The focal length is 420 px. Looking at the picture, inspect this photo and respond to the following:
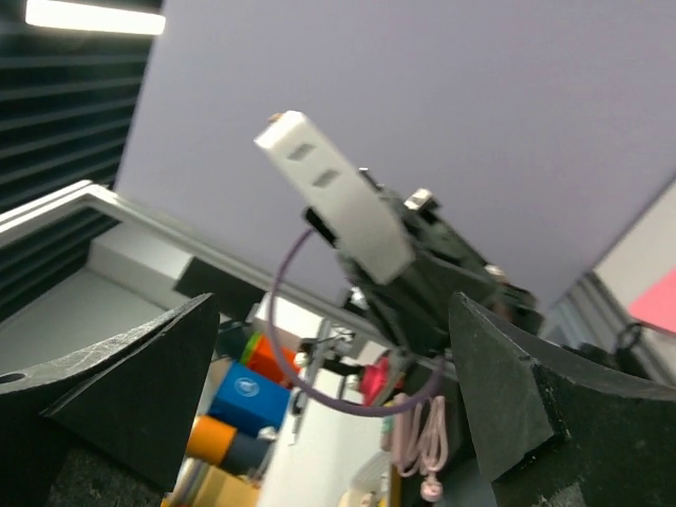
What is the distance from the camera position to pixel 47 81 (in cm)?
228.1

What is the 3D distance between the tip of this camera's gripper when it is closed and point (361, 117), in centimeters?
59.8

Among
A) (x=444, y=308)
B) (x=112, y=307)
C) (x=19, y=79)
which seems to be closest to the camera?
(x=444, y=308)

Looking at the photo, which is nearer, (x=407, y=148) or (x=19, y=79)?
(x=407, y=148)

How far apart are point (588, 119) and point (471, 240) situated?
267 millimetres

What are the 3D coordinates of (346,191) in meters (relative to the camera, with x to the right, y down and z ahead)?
(0.000, -0.018, 0.124)

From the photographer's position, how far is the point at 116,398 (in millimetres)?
85

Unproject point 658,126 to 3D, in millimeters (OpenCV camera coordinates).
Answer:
(484, -194, 638)

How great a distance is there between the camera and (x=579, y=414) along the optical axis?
2.54 inches

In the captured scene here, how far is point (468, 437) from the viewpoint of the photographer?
2.604 ft

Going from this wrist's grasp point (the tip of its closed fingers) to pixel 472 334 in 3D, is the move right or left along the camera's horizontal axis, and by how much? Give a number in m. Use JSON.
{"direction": "right", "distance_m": 0.042}

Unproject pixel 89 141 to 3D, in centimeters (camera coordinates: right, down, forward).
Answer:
(-177.4, -76.0, 284.1)

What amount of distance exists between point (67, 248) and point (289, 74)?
3.00 metres

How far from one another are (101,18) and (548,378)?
9.048 feet

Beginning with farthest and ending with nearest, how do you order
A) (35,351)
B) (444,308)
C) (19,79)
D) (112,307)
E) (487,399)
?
(112,307), (35,351), (19,79), (444,308), (487,399)

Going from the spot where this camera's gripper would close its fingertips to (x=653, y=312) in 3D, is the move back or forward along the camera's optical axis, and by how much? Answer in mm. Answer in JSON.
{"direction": "forward", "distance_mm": 383}

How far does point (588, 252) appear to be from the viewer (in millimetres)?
742

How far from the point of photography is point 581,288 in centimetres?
75.4

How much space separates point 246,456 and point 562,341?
7.328ft

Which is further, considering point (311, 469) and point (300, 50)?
point (311, 469)

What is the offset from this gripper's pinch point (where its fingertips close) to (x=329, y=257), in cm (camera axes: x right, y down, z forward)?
(-2.8, -0.7, 65.5)

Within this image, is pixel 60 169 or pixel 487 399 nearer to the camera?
pixel 487 399

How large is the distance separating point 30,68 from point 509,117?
254.0 centimetres

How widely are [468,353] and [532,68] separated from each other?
0.64 m

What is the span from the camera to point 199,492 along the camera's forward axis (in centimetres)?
213.6

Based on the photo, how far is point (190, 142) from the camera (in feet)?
2.48

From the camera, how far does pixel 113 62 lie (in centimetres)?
259.3
